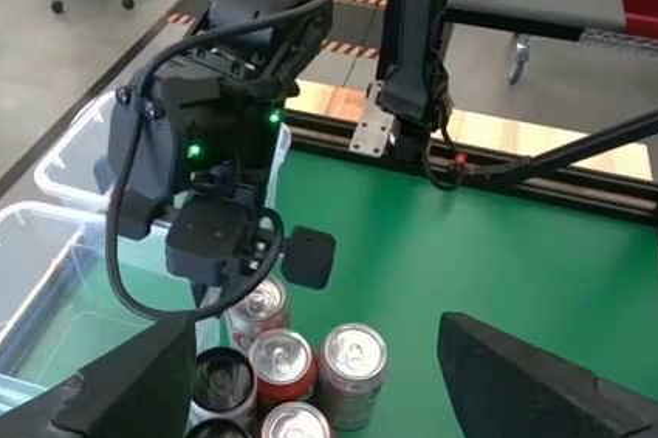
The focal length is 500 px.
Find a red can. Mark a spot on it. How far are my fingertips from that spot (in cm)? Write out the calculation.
Where the fingertips would meet: pixel (320, 332), depth: about 11.0 cm
Red can: pixel (281, 356), depth: about 42.9 cm
Ahead = object depth - fingertip depth = 42.9 - 11.0 = 31.9 cm
Right of the fingertips: about -0.4 cm
Down from the fingertips: about 7.7 cm
Total distance = sqrt(ahead^2 + right^2 + down^2) = sqrt(31.9^2 + (-0.4)^2 + 7.7^2) = 32.8 cm
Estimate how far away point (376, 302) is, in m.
0.617
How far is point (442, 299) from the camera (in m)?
0.619
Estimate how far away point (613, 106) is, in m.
2.184
